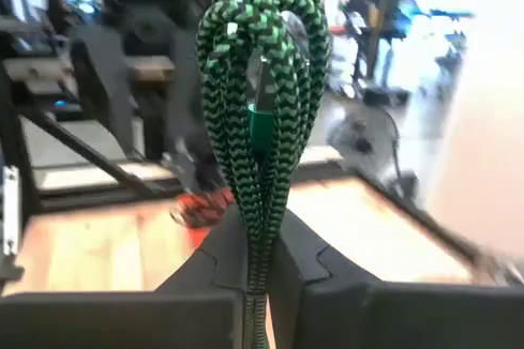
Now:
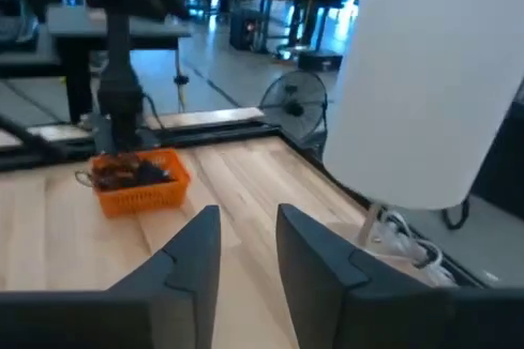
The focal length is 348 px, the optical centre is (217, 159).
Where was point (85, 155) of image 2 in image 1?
[172, 193]
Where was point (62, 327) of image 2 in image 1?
on the gripper
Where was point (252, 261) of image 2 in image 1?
hidden
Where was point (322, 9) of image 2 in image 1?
[386, 44]
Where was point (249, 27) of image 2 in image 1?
hidden
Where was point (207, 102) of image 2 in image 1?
hidden
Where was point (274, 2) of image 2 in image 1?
[335, 38]
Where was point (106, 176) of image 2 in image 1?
[194, 213]
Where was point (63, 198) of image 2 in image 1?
[155, 234]
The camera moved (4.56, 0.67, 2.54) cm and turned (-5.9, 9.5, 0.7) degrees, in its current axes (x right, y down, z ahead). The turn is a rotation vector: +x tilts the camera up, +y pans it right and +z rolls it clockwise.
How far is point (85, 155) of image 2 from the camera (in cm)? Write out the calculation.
Same point in image 1: (172, 193)
Lens distortion: small
Corrected for the turn = (172, 193) rotated by (5.9, -9.5, -0.7) degrees = (112, 158)
Shift in x = 112 - 85 = 27 px
Pixels from centre = 112 - 217 = -105 px
Depth = (focal length × move right - pixels from centre × move ahead) / shift = (348 × 4.56 - (-105) × 2.54) / 27 = (1586.88 - (-266.7)) / 27 = 1853.58 / 27 = 68.7 cm
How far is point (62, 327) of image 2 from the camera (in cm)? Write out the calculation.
Same point in image 1: it moves with the camera, so can't triangulate
Estimated depth ≈ 3.5 cm
